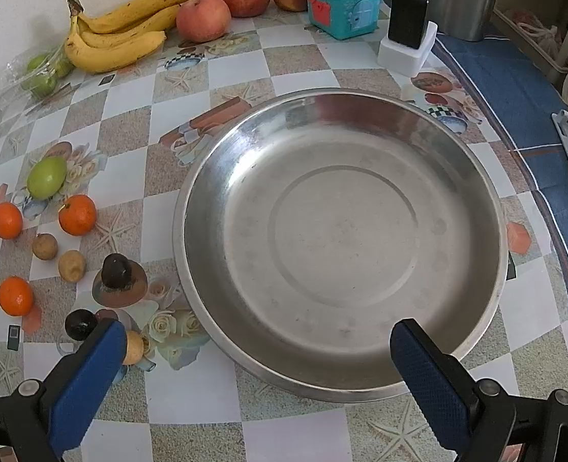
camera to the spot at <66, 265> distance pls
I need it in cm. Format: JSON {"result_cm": 20.7}
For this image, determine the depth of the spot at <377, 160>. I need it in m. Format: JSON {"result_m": 0.252}
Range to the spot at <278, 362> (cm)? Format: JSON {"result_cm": 17.2}
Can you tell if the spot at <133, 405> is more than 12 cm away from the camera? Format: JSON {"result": true}
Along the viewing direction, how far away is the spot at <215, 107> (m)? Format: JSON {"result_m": 0.294}
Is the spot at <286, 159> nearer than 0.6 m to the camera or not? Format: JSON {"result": true}
